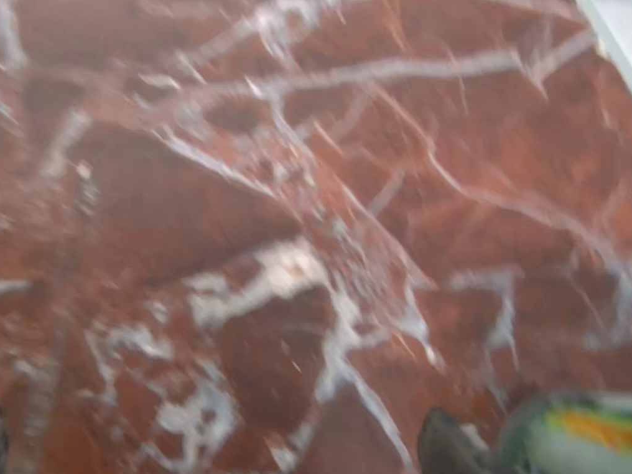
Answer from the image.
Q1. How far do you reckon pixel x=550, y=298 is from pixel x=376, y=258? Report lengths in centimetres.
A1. 6.7 centimetres

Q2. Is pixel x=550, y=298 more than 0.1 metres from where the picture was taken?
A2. yes

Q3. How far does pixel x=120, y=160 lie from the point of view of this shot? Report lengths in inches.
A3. 6.0 inches

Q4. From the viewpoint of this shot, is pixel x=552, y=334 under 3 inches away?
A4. no

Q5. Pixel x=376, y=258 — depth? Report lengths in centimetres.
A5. 17.3 centimetres

